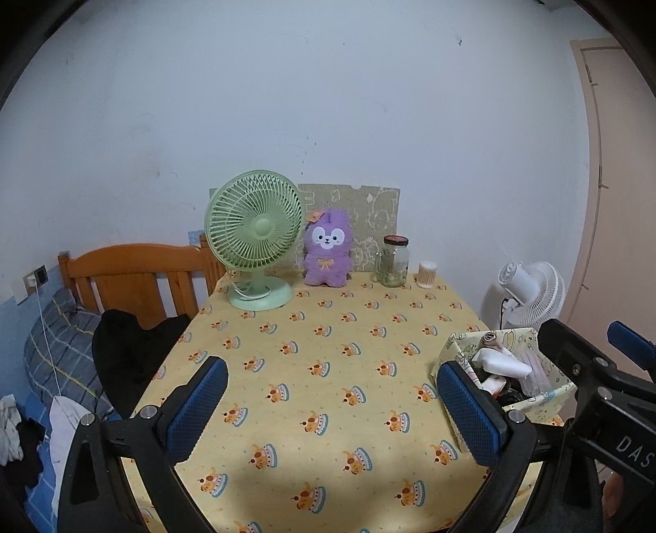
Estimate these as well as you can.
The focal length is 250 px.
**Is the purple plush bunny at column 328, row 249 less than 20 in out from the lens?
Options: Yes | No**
No

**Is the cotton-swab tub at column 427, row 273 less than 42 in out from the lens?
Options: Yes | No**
Yes

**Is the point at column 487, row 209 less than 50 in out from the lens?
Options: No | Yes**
Yes

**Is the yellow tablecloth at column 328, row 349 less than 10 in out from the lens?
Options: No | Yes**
No

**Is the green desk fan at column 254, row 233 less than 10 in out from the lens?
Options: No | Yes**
No

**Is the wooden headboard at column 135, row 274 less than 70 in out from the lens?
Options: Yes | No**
Yes

